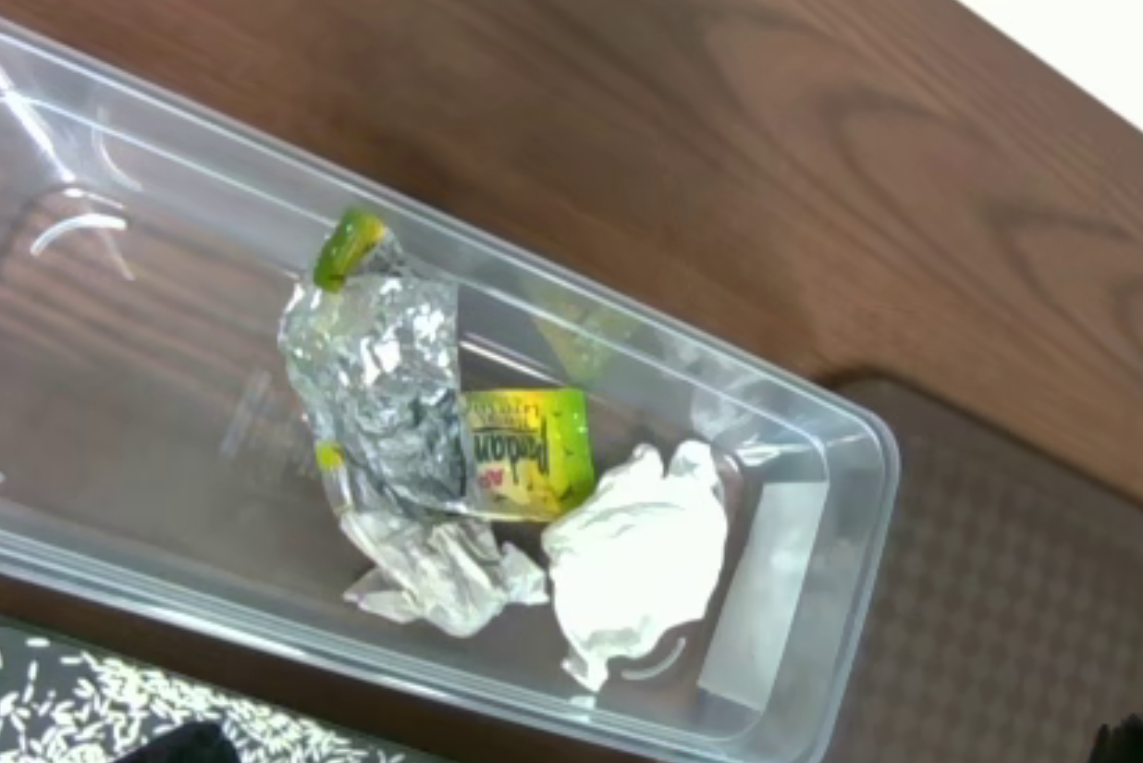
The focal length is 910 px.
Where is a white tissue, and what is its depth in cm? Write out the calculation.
Location: (633, 547)
Endpoints: (562, 627), (719, 487)
Apparent size = √((719 - 562)² + (627 - 487)²) = 210 px
True size ≈ 8.9 cm
Distance = focal length × true size / apparent size = 910 × 8.9 / 210 = 38.6 cm
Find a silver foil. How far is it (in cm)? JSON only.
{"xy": [367, 337], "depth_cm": 27.4}
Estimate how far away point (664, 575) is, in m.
0.355
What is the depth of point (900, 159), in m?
0.459
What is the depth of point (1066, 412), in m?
0.485
